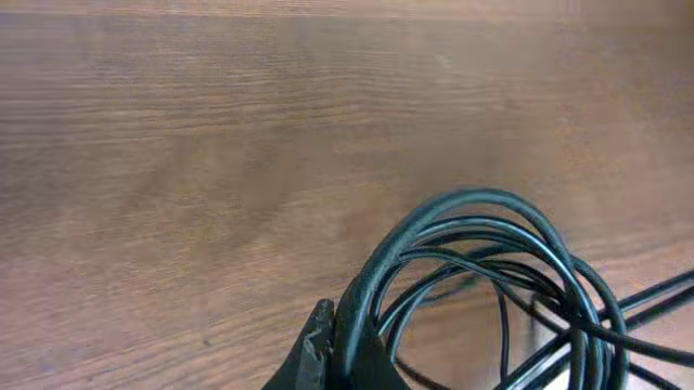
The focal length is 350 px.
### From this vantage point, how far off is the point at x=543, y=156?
33.4 centimetres

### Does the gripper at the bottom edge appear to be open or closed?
Closed on something

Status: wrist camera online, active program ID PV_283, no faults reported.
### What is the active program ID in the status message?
The active program ID is PV_283.

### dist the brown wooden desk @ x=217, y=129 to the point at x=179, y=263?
10.0 centimetres

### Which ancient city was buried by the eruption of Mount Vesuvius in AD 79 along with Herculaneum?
Pompeii

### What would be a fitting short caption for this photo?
Gripper holding coiled black cables

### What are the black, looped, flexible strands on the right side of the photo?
Cables

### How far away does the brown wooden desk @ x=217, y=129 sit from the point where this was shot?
26.1 centimetres

